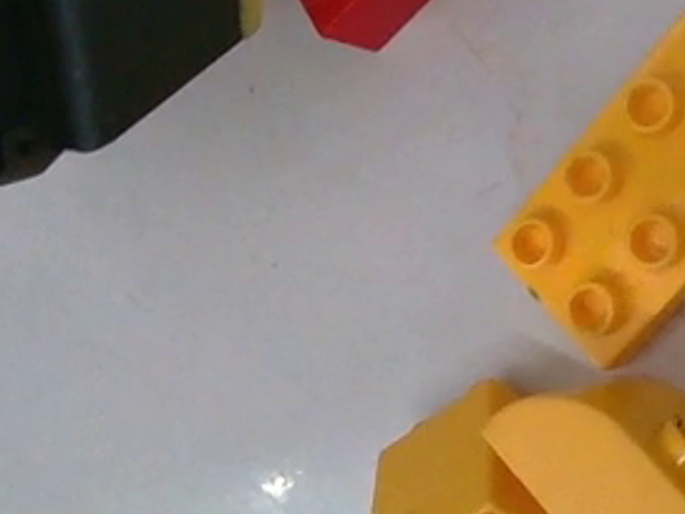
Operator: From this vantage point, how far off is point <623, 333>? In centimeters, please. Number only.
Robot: 16.7
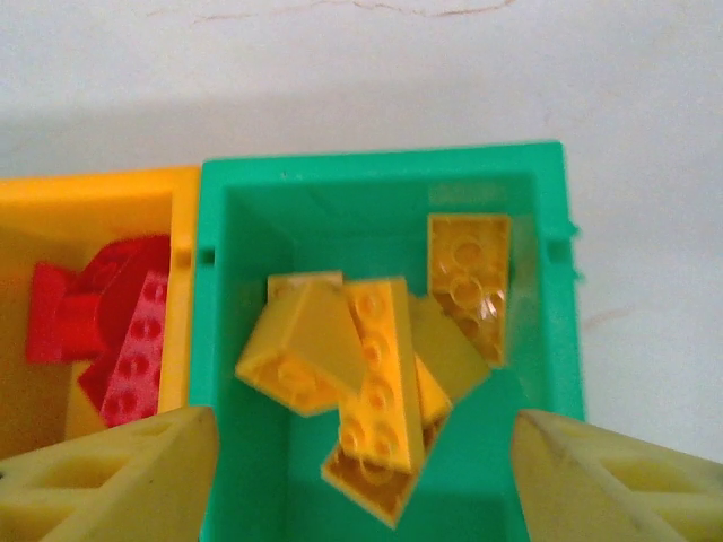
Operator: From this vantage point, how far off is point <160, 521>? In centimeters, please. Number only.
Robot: 7.0
